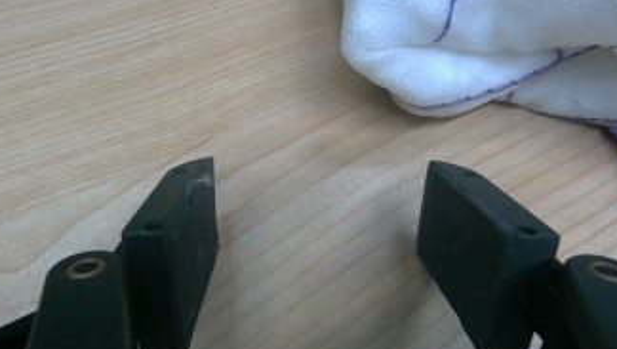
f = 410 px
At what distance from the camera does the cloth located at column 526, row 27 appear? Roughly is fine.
4 inches
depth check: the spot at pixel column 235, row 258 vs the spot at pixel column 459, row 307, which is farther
the spot at pixel column 235, row 258
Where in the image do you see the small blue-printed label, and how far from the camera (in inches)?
No small blue-printed label in view, so I can't say.
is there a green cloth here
no
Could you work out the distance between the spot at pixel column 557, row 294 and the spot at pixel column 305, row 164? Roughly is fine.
3 inches
